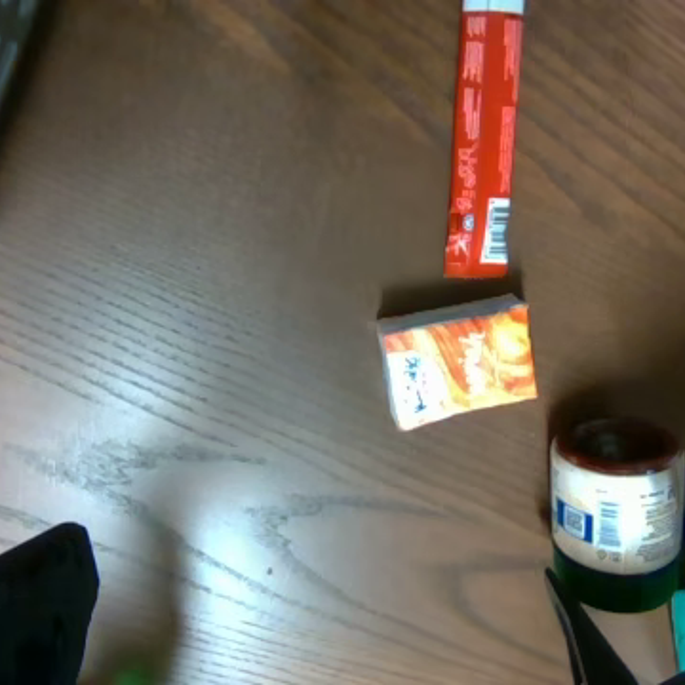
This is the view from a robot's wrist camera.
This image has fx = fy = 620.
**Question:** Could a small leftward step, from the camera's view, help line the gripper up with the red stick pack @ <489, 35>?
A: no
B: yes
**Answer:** A

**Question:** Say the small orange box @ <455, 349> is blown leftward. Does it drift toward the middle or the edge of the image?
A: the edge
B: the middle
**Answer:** B

